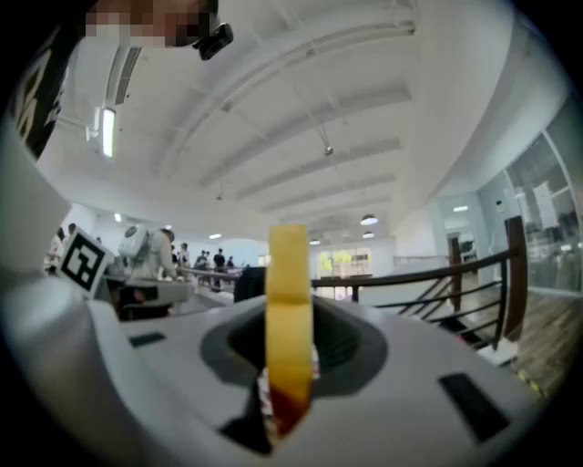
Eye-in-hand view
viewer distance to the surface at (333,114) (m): 1.81
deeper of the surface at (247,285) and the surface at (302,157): surface at (302,157)
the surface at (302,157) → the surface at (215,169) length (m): 2.22
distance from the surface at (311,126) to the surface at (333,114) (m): 0.43
